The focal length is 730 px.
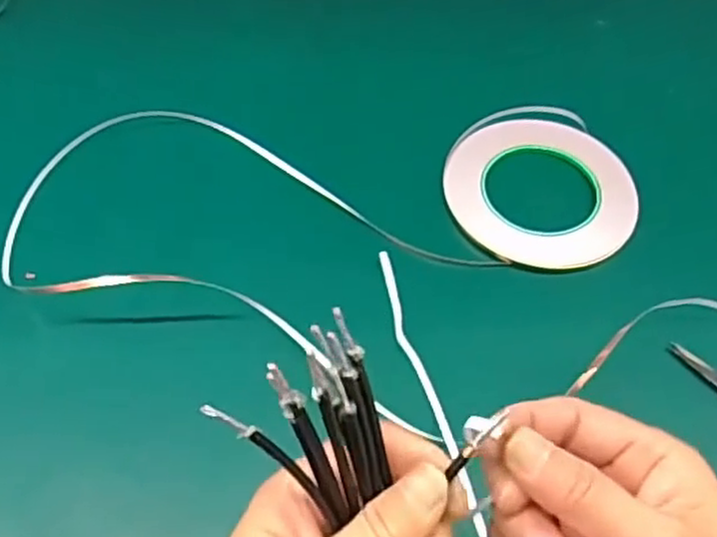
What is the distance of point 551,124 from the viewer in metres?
0.52

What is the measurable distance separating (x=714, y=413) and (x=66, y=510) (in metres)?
0.36

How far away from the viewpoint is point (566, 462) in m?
0.24

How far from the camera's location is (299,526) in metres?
0.25

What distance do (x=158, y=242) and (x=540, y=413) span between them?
0.35 meters

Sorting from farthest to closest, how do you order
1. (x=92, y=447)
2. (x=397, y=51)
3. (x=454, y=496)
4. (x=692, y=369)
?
(x=397, y=51), (x=692, y=369), (x=92, y=447), (x=454, y=496)

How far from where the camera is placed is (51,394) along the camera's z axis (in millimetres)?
404

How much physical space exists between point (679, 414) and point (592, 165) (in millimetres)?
184

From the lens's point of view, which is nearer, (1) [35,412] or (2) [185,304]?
(1) [35,412]

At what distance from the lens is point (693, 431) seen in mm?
419

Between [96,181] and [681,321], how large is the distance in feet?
1.28

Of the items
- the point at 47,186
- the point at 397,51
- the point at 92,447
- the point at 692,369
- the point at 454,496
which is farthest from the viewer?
the point at 397,51

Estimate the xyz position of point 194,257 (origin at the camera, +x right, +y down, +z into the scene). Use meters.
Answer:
(-0.122, -0.009, 0.543)

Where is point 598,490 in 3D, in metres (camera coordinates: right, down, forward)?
(0.077, 0.071, 0.233)

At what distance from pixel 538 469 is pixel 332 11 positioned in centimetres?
59.2

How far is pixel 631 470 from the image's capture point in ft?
0.83

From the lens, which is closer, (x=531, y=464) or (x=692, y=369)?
(x=531, y=464)

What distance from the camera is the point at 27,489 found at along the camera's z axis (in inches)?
14.85

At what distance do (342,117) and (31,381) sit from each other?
0.43m

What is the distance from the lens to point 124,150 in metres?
0.51

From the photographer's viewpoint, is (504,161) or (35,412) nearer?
(35,412)

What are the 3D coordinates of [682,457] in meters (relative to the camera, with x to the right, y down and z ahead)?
(0.112, 0.065, 0.252)

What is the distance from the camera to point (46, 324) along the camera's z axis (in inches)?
16.71
